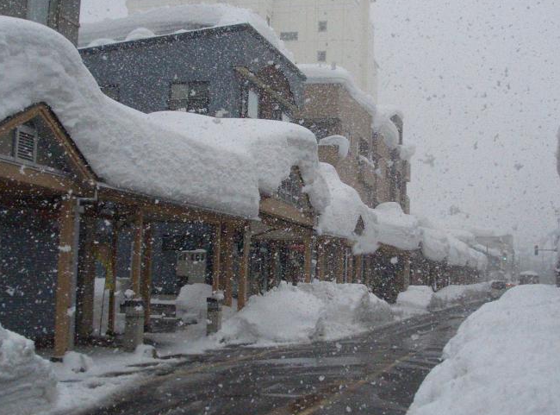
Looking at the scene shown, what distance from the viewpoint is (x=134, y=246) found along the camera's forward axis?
51.8 feet

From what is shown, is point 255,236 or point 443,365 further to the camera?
point 255,236

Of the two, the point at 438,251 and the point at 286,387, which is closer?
the point at 286,387

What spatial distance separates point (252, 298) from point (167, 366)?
7444 millimetres

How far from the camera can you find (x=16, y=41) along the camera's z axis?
10.9m

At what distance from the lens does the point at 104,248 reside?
22.1 metres

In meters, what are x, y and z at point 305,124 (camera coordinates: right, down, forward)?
(1.49, -4.85, 40.92)

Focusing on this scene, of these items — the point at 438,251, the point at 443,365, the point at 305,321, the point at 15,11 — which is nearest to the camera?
the point at 443,365

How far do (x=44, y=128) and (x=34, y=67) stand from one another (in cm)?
156

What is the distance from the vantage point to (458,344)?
32.8 ft

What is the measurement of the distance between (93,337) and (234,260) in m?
11.8

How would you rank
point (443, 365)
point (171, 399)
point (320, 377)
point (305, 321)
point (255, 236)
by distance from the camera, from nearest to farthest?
point (443, 365) → point (171, 399) → point (320, 377) → point (305, 321) → point (255, 236)

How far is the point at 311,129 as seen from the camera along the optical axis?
40953 mm

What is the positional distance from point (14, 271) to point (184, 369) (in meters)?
5.20

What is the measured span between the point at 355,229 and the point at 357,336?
13286 mm

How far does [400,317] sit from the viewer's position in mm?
31561

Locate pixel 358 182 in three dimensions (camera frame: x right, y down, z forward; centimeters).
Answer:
(485, -154, 4295)

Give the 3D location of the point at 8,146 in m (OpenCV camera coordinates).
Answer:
(-4.56, -1.03, 11.85)

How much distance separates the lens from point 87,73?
1256cm

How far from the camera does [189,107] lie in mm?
27843

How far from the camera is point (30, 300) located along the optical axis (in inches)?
637

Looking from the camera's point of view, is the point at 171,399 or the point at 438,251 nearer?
the point at 171,399

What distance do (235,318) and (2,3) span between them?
32.3ft
